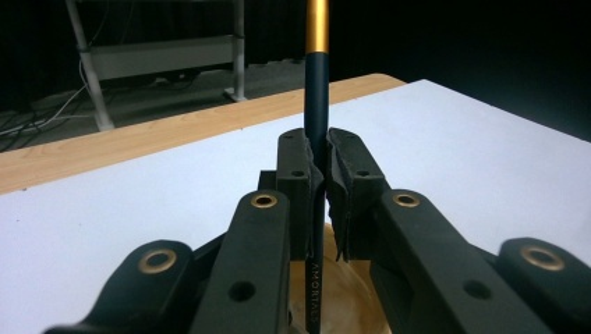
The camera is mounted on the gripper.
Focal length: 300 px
the spot at pixel column 128, row 245 range from camera (inches) = 8.2
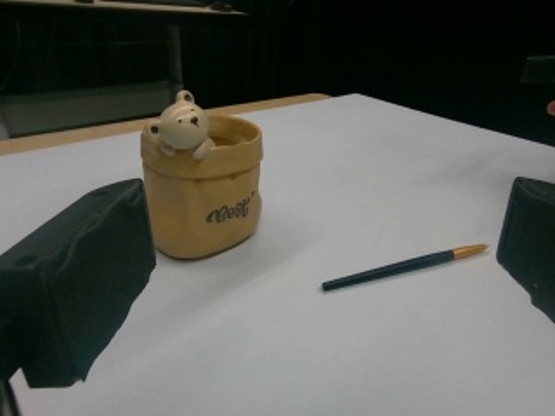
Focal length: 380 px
the spot at pixel column 333, row 189 range from camera (inches) = 14.4
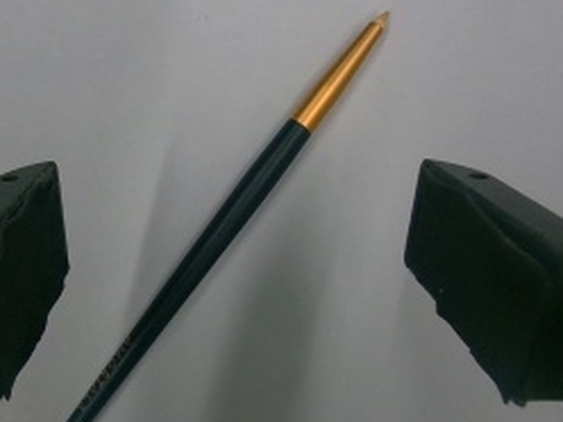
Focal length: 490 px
the spot at pixel column 128, row 132 range from camera (inches) = 5.3
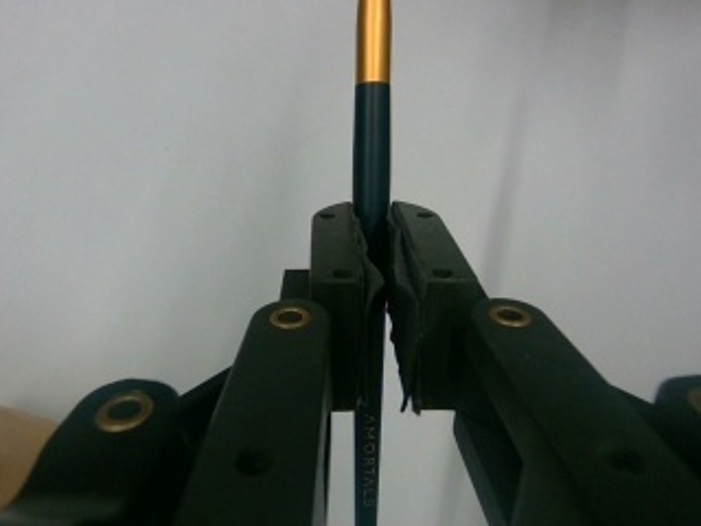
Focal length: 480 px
the spot at pixel column 518, row 64 range from camera (inches) = 9.6
